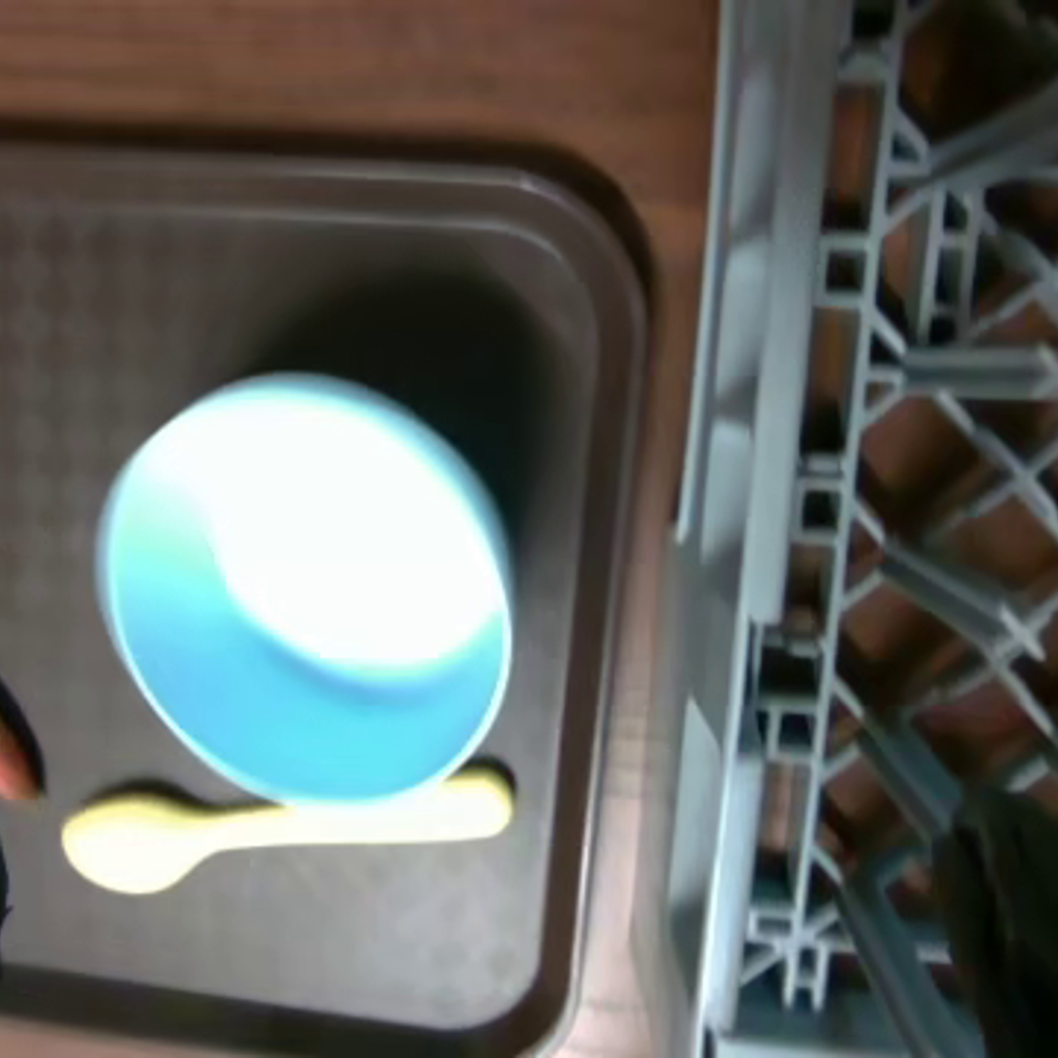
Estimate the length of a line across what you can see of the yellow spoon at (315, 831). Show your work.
Real size: about 15.6 cm
Edge pixels: (66, 848), (509, 818)
Size in the image = sqrt((509 - 66)^2 + (848 - 818)^2) = 444 px
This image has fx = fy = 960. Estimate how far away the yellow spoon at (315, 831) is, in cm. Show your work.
Depth = focal length * real size / size in the image = 960 * 15.6 / 444 = 33.7 cm
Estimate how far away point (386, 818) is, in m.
0.32
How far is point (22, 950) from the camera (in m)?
0.35
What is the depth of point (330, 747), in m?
0.29
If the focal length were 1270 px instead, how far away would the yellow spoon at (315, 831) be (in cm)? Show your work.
Depth = focal length * real size / size in the image = 1270 * 15.6 / 444 = 44.6 cm
